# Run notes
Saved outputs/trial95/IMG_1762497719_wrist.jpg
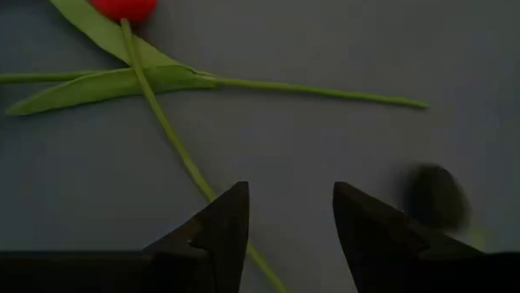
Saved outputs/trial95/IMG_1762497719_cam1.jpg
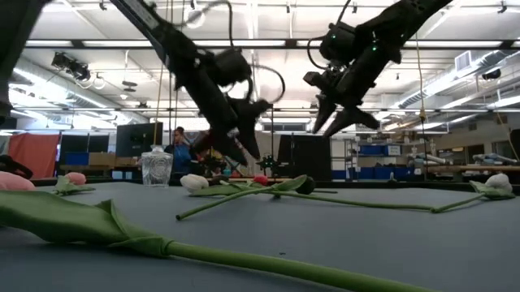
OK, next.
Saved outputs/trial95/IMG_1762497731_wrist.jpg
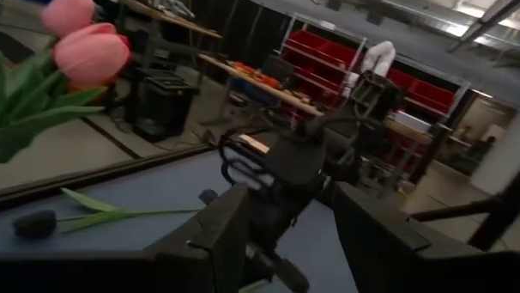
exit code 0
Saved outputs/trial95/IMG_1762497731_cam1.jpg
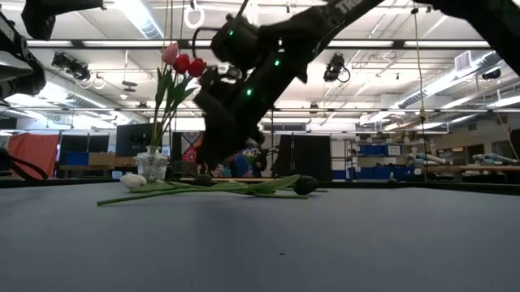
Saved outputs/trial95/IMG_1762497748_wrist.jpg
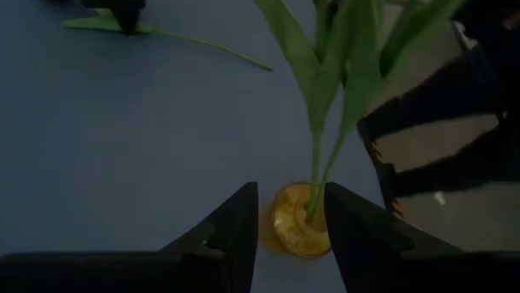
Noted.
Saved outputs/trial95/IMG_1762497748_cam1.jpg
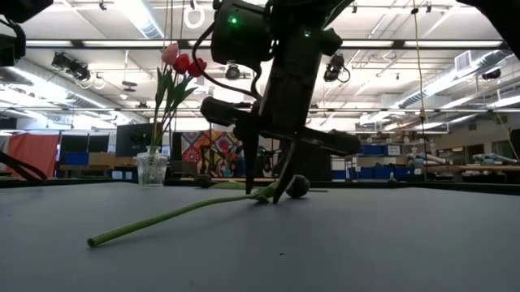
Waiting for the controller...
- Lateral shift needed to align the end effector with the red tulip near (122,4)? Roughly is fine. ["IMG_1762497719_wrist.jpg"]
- left 0.09 meters
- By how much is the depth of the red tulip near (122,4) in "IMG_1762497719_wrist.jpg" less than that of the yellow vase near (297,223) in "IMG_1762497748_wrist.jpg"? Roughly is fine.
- 0.11 meters
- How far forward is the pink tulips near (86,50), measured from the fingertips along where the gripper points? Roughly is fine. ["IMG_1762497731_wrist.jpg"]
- 0.11 meters
